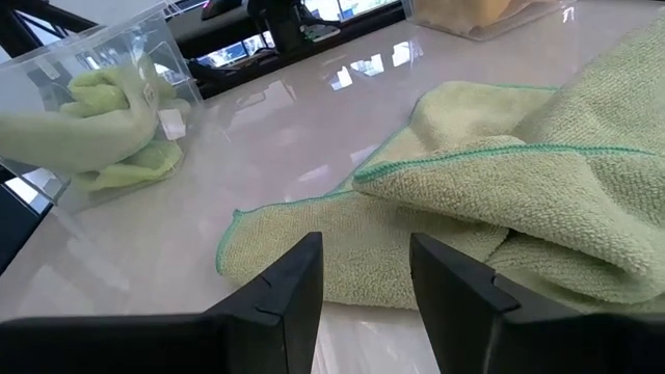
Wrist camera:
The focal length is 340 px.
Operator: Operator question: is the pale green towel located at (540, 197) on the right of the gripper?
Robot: Yes
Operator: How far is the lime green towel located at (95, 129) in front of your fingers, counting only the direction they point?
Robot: 23.8 cm
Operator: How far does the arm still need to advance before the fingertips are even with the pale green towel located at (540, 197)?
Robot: 3.6 cm
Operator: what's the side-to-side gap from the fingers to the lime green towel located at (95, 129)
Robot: Left: 25.2 cm
